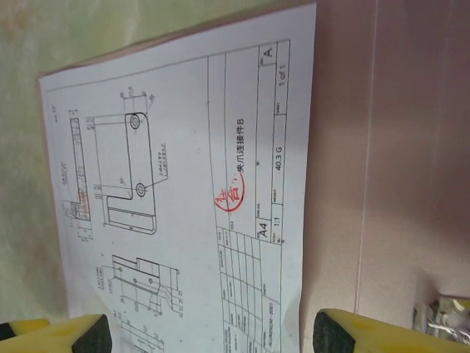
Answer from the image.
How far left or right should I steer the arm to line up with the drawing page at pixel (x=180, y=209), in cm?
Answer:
left by 1.6
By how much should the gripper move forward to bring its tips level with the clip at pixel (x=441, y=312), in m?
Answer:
0.016
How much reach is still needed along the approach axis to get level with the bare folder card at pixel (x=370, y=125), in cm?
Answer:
4.7
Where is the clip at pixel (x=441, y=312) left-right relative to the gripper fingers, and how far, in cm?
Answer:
right by 8.0
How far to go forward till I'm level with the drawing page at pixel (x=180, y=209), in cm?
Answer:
9.1
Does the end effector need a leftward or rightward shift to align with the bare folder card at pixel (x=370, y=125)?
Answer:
right
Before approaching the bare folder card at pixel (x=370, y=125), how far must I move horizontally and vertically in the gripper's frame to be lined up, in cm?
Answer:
right by 5.7, up by 4.8
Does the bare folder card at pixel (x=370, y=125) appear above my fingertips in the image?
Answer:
yes
